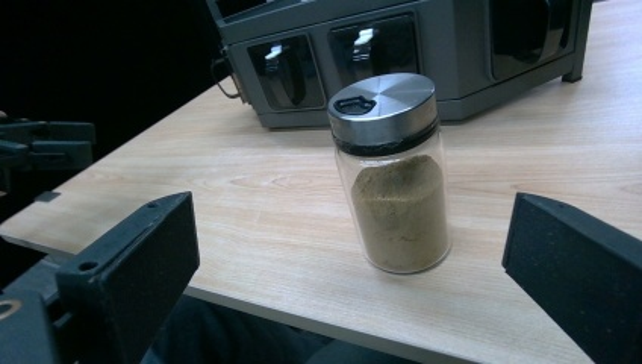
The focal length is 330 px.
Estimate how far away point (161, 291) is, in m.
0.077
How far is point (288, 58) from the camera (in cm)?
42.6
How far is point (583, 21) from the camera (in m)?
0.368
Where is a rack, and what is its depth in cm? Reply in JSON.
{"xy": [455, 69], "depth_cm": 35.4}
